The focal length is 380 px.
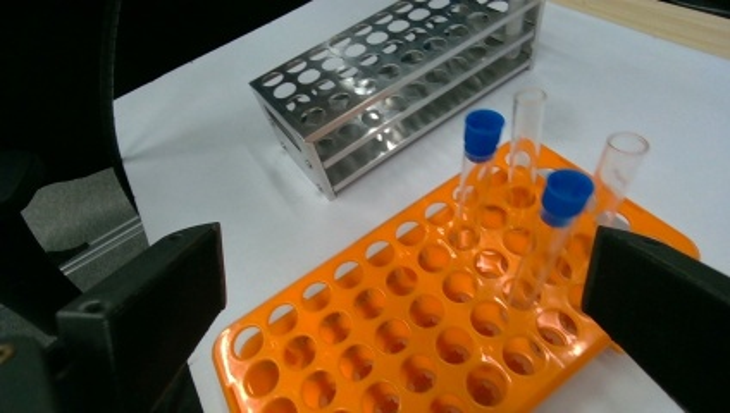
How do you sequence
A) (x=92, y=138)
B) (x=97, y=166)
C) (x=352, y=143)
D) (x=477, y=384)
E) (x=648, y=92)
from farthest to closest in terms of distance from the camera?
1. (x=97, y=166)
2. (x=92, y=138)
3. (x=648, y=92)
4. (x=352, y=143)
5. (x=477, y=384)

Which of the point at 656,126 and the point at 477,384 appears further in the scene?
the point at 656,126

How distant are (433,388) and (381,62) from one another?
0.235m

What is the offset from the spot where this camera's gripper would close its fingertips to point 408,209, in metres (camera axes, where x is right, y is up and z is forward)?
(0.019, 0.005, 0.127)

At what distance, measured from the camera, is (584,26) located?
393 mm

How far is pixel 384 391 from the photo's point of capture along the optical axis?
181mm

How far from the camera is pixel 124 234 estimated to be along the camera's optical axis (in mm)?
1290

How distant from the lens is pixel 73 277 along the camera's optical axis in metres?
1.224

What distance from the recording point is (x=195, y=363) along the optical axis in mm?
256

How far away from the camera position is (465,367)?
0.177m

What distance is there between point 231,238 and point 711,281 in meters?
0.308

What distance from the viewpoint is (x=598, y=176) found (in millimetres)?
169

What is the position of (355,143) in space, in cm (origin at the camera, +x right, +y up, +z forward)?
(-0.7, 4.9, 29.5)

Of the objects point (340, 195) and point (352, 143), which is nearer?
point (352, 143)

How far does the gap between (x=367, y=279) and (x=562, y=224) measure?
0.109 m

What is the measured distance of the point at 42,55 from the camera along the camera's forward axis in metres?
0.951

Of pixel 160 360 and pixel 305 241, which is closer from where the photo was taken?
pixel 160 360

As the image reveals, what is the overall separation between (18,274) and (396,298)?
48.1 cm

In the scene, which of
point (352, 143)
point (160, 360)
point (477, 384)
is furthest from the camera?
point (352, 143)

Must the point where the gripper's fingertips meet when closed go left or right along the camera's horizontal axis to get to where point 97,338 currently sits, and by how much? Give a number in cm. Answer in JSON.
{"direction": "left", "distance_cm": 4.9}

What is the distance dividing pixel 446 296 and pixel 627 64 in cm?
30.9

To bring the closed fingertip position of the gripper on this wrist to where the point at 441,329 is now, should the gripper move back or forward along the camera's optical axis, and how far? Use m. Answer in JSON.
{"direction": "forward", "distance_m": 0.077}

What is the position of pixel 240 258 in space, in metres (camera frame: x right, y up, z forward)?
(-0.101, -0.043, 0.304)

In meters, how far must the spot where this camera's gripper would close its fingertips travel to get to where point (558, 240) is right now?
0.080

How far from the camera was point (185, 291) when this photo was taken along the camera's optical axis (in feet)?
0.246

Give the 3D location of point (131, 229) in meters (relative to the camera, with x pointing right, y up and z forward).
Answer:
(-0.812, -0.082, 1.297)

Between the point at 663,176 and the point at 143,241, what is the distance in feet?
4.559
